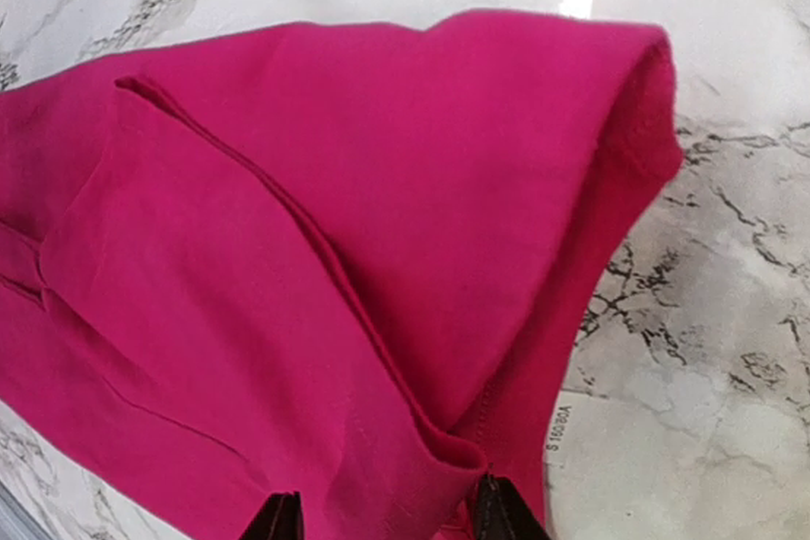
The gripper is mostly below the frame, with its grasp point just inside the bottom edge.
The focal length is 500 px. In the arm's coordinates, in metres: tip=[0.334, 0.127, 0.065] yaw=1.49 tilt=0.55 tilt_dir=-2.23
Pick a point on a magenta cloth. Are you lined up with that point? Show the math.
Magenta cloth: at (286, 257)
Spot straight below the gripper: (422, 457)
Error right in the picture ≈ -0.047 m
Error up in the picture ≈ 0.044 m
Picture right, in the arm's axes = (cos(yaw), sin(yaw)) = (cos(1.49), sin(1.49)) = (0.081, 0.997)
Picture up, in the arm's axes = (-sin(yaw), cos(yaw)) = (-0.997, 0.081)
Move = error right · picture right + error up · picture up = -0.047 · (0.081, 0.997) + 0.044 · (-0.997, 0.081) = (-0.048, -0.043) m
New position = tip + move = (0.334, 0.127) + (-0.048, -0.043) = (0.286, 0.084) m
Distance to move = √((-0.048)² + (-0.043)²) = 0.064 m
Lined up (within 0.02 m)? 0.064 ≥ 0.02, so no
